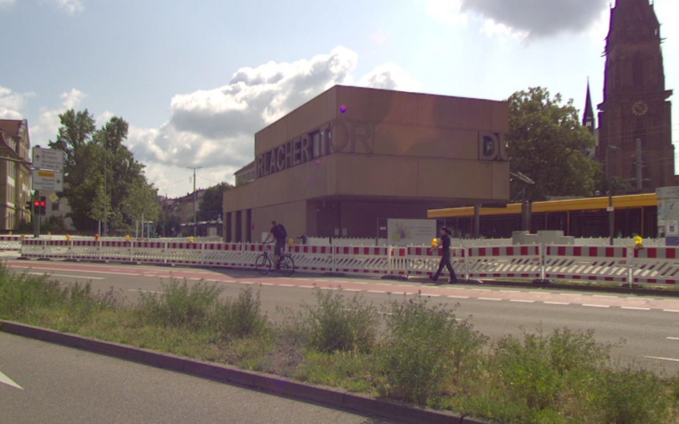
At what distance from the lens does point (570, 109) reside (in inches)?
2999

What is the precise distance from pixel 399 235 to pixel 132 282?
13.4 metres

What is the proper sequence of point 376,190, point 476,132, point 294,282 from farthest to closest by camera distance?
point 476,132 > point 376,190 > point 294,282

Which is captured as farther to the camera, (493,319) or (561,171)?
(561,171)

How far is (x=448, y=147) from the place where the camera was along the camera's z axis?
89.3 ft

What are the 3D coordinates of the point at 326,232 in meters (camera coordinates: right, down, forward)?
(-0.67, 0.98, 28.54)

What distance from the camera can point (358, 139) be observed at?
25376mm

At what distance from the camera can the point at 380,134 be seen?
84.7 ft

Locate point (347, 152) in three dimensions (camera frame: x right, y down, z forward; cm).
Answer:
(33, -247, 2510)

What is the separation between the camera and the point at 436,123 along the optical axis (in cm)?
2704

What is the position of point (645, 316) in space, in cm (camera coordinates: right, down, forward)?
(532, 177, 1068)

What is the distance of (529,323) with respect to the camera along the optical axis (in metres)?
9.90

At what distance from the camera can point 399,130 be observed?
85.9 ft

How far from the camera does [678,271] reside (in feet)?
63.8

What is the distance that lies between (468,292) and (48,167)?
86.1 ft

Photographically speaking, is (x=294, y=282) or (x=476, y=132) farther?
(x=476, y=132)

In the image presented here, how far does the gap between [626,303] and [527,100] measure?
71463 mm

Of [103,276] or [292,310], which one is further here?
[103,276]

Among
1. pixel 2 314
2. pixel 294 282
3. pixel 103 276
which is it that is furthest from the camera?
pixel 103 276

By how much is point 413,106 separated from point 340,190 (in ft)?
17.3

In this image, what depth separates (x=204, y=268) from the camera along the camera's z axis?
78.2 ft

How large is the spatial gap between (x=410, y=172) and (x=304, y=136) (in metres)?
5.56

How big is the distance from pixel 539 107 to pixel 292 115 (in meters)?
58.9
